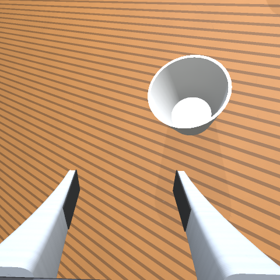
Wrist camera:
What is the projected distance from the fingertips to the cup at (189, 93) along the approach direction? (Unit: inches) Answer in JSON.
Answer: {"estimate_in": 7.7}
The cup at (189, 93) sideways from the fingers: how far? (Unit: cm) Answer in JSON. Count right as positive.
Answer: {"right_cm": 9.6}
